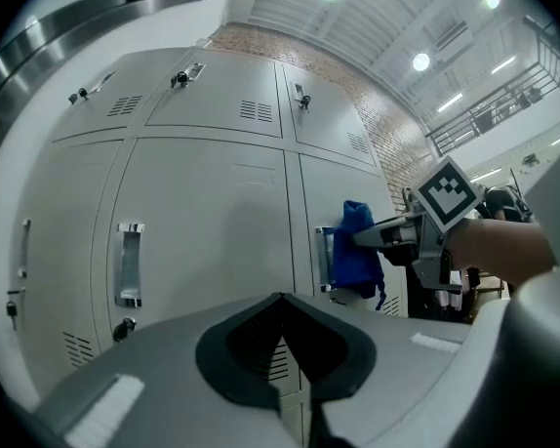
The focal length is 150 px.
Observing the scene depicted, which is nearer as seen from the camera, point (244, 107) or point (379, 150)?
point (244, 107)

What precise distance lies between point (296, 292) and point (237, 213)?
14.2cm

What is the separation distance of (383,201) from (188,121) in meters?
0.47

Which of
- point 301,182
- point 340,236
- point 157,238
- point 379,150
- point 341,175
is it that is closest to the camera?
point 157,238

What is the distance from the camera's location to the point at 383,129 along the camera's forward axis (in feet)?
6.29

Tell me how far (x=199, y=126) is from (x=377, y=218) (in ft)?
1.35

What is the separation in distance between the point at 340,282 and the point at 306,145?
0.27 meters

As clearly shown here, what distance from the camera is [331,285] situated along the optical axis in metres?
0.22

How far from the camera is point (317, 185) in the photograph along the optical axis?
0.27 metres

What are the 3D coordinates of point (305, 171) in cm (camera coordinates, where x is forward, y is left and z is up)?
(26.5, -4.8, 9.9)

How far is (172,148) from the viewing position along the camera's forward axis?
0.19m

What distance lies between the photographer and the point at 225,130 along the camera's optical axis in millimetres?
230

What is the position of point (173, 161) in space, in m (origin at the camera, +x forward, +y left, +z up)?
(0.187, 0.162, 0.095)

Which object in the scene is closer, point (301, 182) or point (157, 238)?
point (157, 238)

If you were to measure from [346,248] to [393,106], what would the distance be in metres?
4.63

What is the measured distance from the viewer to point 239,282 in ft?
0.59

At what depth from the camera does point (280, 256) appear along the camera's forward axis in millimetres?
209

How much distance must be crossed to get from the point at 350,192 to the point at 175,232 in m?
0.32

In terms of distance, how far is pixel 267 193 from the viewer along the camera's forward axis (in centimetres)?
22.6

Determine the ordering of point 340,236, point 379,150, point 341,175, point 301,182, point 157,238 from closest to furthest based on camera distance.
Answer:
point 157,238, point 340,236, point 301,182, point 341,175, point 379,150

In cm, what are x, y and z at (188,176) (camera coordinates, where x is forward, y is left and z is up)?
(19.1, 13.3, 7.0)

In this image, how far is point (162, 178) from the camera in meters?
0.18

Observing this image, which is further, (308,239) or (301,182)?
(301,182)
